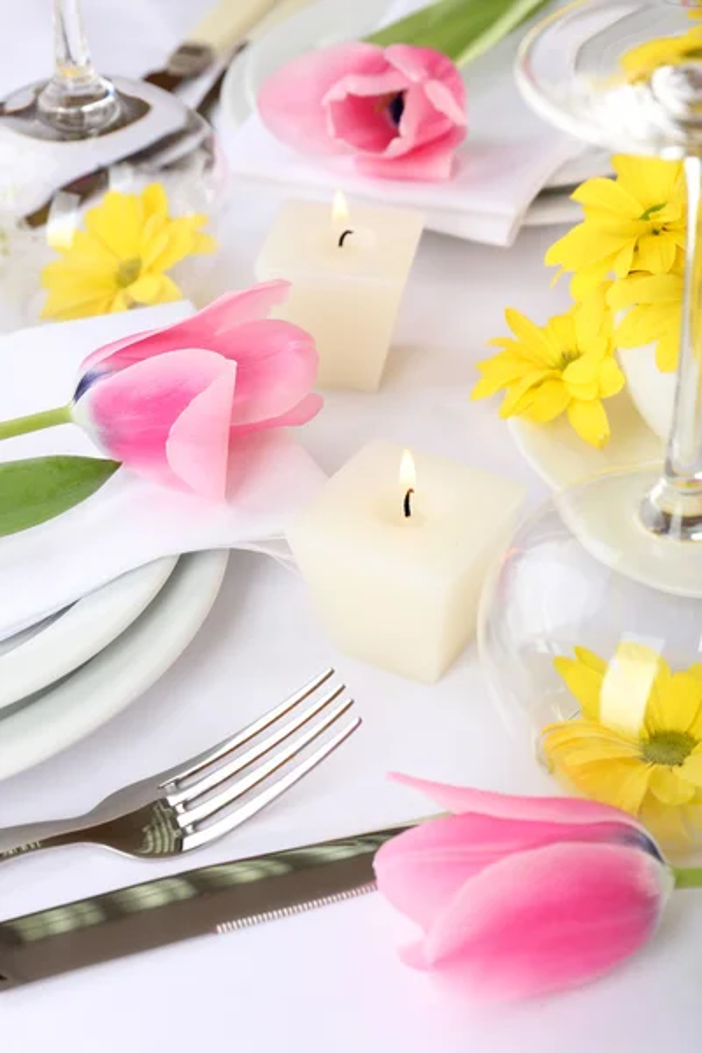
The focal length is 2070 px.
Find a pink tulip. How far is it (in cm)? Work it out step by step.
Location: (523, 890)
Edge pixels: (379, 883), (664, 897)
Size in the image = sqrt((664 - 379)^2 + (897 - 883)^2) = 285 px
Real size: about 6.0 cm
Distance from the camera = focal length * real size / size in the image = 2070 * 6.0 / 285 = 43.6 cm
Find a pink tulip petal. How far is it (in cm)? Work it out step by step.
Location: (467, 855)
Edge pixels: (379, 876), (643, 834)
Size in the image = sqrt((643 - 379)^2 + (876 - 834)^2) = 267 px
Real size: about 5.7 cm
Distance from the camera = focal length * real size / size in the image = 2070 * 5.7 / 267 = 44.2 cm
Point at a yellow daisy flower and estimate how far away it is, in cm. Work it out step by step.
Location: (121, 257)
Edge pixels: (42, 309), (206, 216)
Size in the image = sqrt((206 - 42)^2 + (309 - 216)^2) = 189 px
Real size: about 5.9 cm
Distance from the camera = focal length * real size / size in the image = 2070 * 5.9 / 189 = 64.6 cm
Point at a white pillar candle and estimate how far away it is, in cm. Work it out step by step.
Location: (402, 555)
Edge pixels: (365, 660), (437, 457)
Size in the image = sqrt((437 - 365)^2 + (660 - 457)^2) = 215 px
Real size: about 5.4 cm
Distance from the camera = focal length * real size / size in the image = 2070 * 5.4 / 215 = 52.0 cm
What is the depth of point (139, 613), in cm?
52.2
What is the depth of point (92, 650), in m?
0.508
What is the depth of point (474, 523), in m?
0.521
